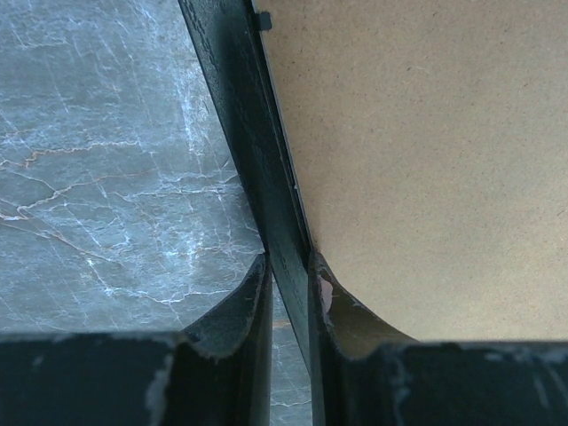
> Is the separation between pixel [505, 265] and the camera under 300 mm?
Yep.
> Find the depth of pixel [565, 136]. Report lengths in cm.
12.2 cm.
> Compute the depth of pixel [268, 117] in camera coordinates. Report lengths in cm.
11.6 cm.
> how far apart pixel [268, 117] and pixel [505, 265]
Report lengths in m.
0.120 m.
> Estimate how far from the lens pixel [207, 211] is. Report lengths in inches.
5.8 in.
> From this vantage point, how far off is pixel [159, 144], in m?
0.130 m.
